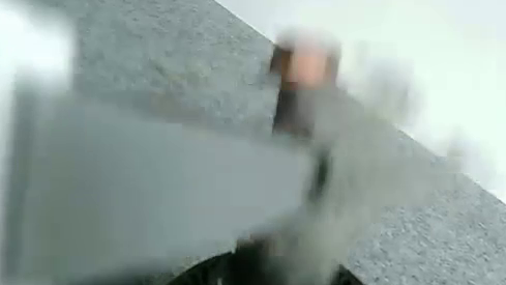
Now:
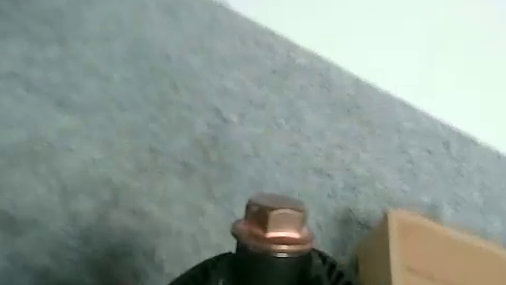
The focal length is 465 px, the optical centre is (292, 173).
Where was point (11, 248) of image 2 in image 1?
out of view
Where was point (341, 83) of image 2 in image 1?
[467, 193]
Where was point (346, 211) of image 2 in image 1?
out of view
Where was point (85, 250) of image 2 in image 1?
out of view
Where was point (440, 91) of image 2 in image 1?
out of view
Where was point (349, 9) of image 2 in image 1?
[484, 125]
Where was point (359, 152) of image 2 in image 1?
[484, 269]
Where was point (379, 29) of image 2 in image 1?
out of view
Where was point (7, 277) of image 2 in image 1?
out of view
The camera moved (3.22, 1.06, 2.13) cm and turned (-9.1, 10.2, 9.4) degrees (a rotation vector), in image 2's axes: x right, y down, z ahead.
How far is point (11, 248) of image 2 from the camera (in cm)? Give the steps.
Same point in image 1: out of view, so can't triangulate
Estimated depth ≈ 19.5 cm
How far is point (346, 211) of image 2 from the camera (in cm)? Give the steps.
Same point in image 1: out of view, so can't triangulate
Estimated depth ≈ 29.4 cm
